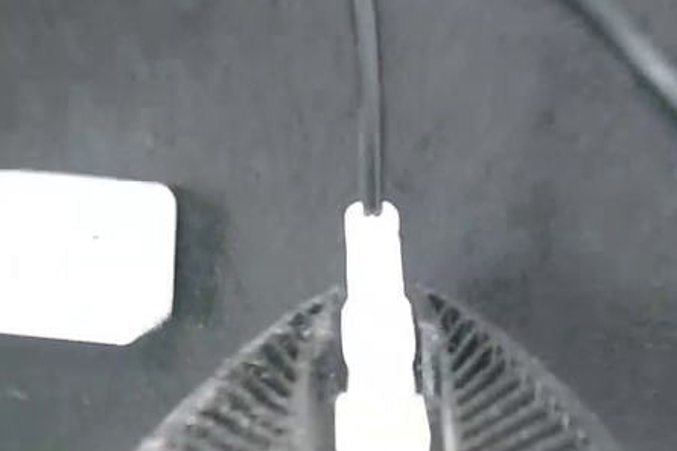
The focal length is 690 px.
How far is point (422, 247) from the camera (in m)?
0.155
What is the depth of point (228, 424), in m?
0.092
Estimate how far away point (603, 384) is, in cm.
15.8
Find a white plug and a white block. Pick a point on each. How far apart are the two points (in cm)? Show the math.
White plug: pixel (375, 253), depth ~ 12.3 cm
White block: pixel (54, 255), depth ~ 14.1 cm
Gap across the image ~ 6.6 cm
Depth gap = 14.1 - 12.3 = 1.8 cm
Distance = sqrt(gap across the image**2 + depth gap**2) = sqrt(6.6**2 + 1.8**2) = 6.8 cm
